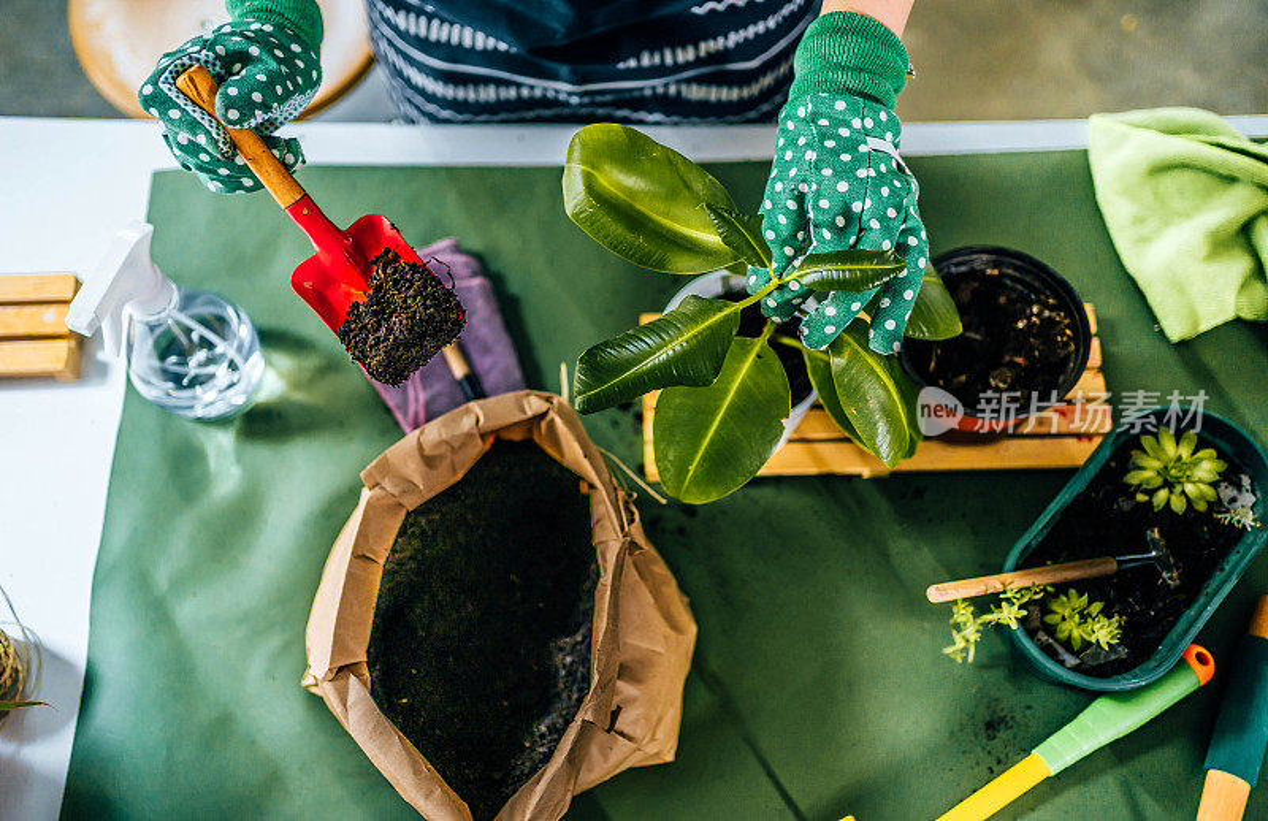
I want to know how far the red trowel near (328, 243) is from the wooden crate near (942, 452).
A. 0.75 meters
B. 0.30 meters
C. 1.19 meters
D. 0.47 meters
D

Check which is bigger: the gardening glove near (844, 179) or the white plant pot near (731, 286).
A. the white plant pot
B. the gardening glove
B

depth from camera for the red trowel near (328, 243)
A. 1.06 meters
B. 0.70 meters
B

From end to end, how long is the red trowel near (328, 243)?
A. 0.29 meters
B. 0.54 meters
A

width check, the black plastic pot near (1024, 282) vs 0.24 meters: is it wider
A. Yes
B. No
B

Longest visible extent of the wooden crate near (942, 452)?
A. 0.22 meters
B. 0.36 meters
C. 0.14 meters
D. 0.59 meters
B

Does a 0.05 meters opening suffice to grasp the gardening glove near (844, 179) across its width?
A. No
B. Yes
A

